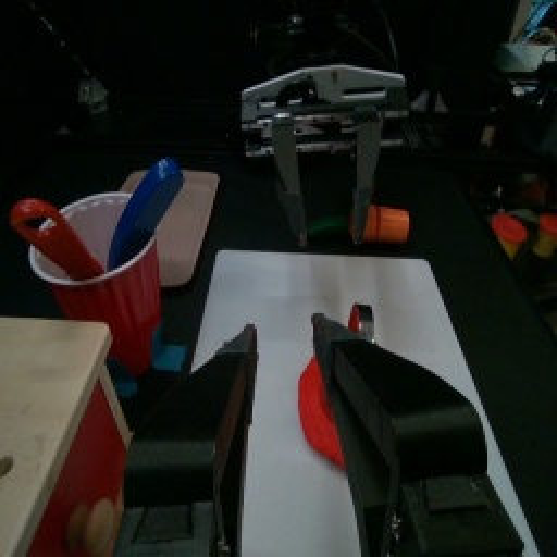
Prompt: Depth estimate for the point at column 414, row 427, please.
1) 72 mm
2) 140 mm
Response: 1

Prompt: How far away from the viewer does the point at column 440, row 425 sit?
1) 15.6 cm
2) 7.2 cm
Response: 2

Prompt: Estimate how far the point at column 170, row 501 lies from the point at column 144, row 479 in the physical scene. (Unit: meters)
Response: 0.006 m

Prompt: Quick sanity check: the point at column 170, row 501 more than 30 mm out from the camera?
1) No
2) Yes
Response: 2

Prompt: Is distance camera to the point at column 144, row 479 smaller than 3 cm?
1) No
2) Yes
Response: 1

